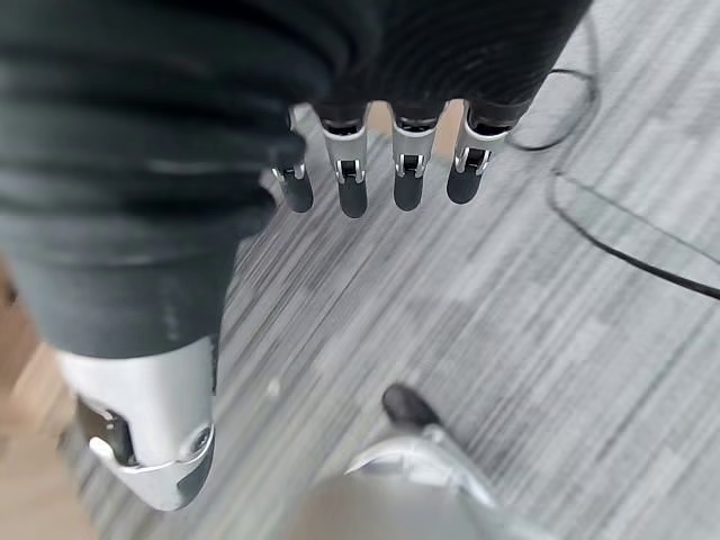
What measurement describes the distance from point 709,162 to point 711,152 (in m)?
0.019

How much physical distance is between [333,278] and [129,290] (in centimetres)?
60.4

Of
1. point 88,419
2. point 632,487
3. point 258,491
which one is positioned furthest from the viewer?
point 258,491

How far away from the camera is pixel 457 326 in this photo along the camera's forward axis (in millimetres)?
598

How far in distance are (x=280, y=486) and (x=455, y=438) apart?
1.019ft

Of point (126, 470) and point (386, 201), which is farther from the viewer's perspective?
point (386, 201)

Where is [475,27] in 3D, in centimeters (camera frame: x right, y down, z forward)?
(2.3, -4.5, 6.2)

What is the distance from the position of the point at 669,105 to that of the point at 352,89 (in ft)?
2.616

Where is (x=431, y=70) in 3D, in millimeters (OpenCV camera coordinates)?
(18, -43, 71)

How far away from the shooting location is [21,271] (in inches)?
1.93

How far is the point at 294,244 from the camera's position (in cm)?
68.3

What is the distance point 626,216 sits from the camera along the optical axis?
57.7 cm

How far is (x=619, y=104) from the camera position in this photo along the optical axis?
0.599m

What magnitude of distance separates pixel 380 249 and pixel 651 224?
43.7cm

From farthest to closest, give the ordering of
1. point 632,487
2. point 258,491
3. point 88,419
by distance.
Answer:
point 258,491 > point 632,487 > point 88,419

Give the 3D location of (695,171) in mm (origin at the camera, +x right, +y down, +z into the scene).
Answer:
(576, -189, 567)

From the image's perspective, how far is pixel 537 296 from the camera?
58.2 centimetres

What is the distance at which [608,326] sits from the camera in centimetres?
55.6

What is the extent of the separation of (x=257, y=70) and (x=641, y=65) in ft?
2.757

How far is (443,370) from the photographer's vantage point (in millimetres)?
592

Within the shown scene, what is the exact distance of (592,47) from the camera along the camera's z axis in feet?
2.030

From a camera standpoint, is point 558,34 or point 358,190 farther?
point 358,190

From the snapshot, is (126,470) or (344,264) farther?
(344,264)
